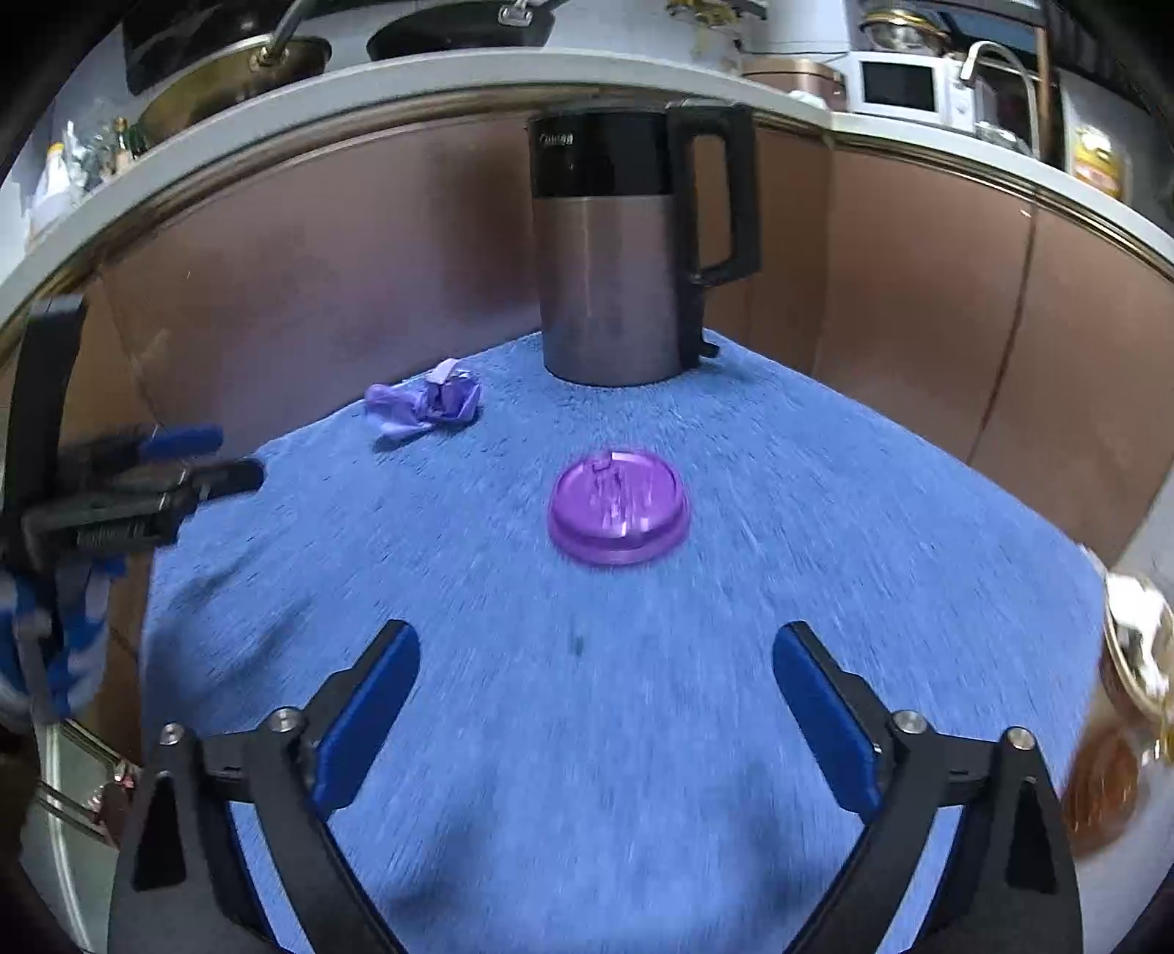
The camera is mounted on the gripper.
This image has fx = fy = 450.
A vertical partition drawn in the image halfway between the crumpled purple wrapper and the round purple cup lid splits the picture in two. Which part holds the crumpled purple wrapper: right or left?
Left

If a vertical line swept across the image from left to right, which would it hit last: the crumpled purple wrapper or the round purple cup lid?
The round purple cup lid

